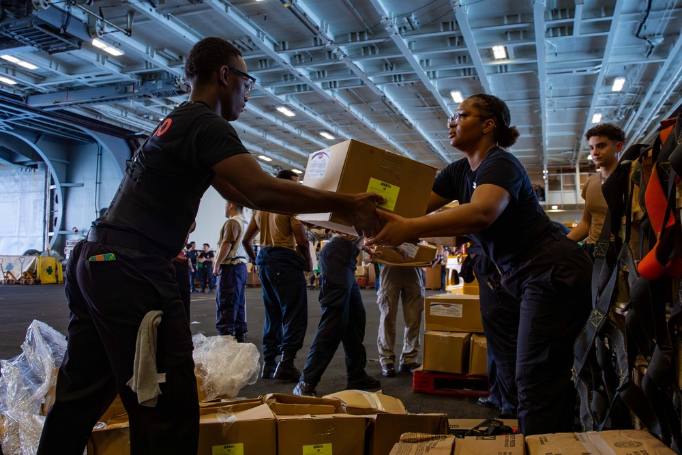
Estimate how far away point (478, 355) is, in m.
3.607
